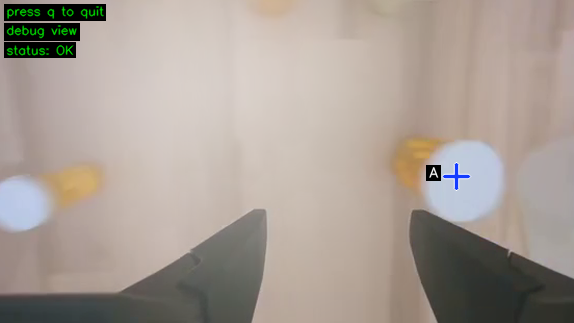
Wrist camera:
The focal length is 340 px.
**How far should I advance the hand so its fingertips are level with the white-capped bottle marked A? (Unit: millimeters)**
71 mm

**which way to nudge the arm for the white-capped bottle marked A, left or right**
right

